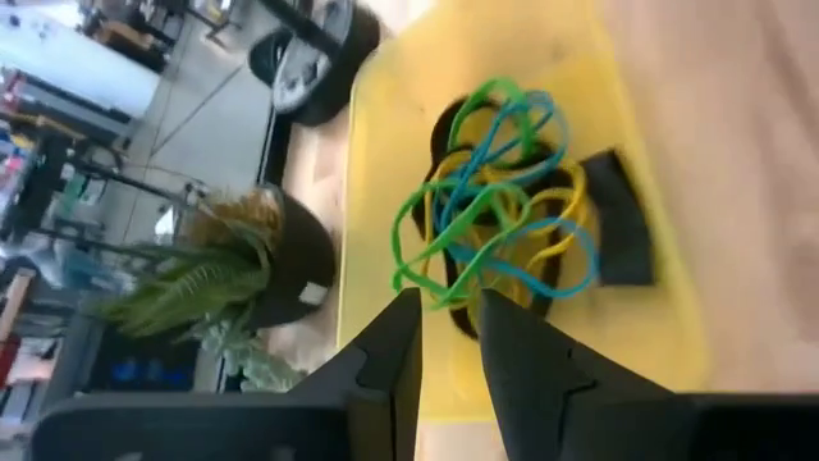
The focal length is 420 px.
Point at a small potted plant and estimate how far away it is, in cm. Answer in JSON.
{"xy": [239, 281], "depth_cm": 22.7}
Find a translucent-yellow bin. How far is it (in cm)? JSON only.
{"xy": [535, 42], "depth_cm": 21.8}
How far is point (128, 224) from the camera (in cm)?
375.2
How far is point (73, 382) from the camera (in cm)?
201.6
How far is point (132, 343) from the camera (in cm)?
211.8
